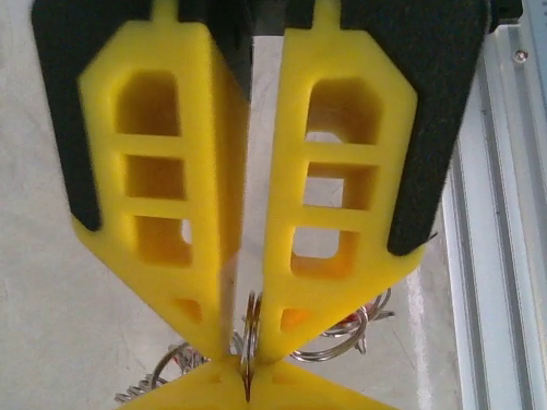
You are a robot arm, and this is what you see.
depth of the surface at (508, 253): 13 in
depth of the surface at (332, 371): 12 in
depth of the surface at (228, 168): 3 in
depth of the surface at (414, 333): 12 in
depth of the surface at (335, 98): 3 in
